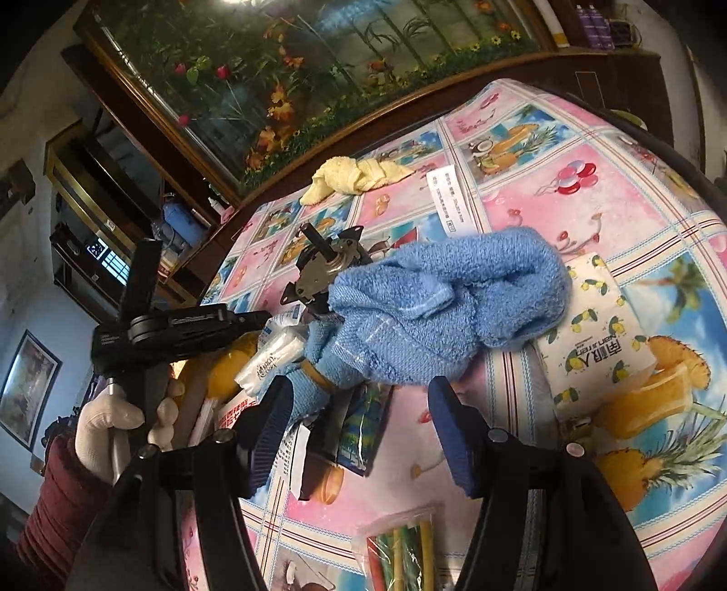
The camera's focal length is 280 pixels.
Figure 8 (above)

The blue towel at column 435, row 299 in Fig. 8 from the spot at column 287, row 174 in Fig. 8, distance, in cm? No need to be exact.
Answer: Approximately 136 centimeters.
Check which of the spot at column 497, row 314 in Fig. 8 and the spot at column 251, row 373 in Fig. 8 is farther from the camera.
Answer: The spot at column 251, row 373 in Fig. 8.
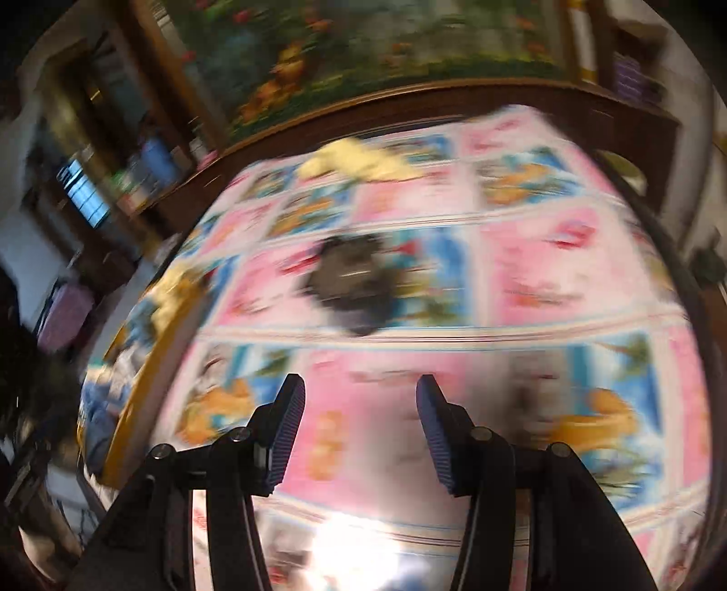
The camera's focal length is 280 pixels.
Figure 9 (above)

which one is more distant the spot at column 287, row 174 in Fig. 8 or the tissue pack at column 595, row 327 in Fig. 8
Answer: The spot at column 287, row 174 in Fig. 8.
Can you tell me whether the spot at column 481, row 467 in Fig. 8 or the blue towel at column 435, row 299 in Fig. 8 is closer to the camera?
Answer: The spot at column 481, row 467 in Fig. 8.
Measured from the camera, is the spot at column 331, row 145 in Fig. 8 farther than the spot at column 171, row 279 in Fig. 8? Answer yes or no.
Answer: No.
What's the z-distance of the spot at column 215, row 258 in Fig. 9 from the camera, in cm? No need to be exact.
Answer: Approximately 40 centimeters.
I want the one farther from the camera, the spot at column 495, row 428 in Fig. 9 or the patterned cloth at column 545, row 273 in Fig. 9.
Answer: The patterned cloth at column 545, row 273 in Fig. 9.
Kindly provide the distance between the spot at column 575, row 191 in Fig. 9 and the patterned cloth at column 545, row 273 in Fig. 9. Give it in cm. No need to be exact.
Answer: Approximately 13 centimeters.
